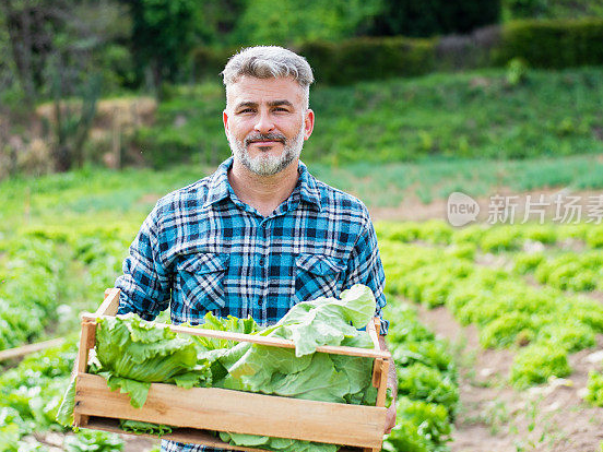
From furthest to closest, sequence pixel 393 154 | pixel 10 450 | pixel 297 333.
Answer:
1. pixel 393 154
2. pixel 10 450
3. pixel 297 333

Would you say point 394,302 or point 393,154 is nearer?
point 394,302

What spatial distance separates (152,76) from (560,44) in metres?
18.2

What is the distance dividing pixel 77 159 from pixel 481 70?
16.5 meters

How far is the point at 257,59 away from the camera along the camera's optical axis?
121 inches

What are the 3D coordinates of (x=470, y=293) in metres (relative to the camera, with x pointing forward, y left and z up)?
(10.04, -2.12, -0.84)

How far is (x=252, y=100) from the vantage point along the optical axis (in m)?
3.13

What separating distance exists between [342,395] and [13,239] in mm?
11790

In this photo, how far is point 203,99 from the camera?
3338 cm

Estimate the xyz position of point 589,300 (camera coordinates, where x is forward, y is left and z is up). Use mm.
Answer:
(8950, -3193, -829)

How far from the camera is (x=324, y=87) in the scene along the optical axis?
33.0 meters

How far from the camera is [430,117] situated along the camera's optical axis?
2891cm

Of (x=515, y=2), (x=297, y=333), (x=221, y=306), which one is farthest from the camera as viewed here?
(x=515, y=2)

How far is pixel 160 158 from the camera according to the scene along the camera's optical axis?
2888 cm

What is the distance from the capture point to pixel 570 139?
87.0ft

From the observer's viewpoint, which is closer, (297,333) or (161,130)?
(297,333)

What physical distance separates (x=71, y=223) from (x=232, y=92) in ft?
46.9

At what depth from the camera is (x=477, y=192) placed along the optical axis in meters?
18.2

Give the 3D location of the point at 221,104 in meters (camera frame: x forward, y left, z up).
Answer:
(32.53, 3.36, 5.10)

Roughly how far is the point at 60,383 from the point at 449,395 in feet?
12.1

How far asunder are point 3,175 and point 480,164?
14.3 metres

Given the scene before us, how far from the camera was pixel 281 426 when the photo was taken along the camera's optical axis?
2.78m

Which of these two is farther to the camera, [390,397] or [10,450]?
[10,450]
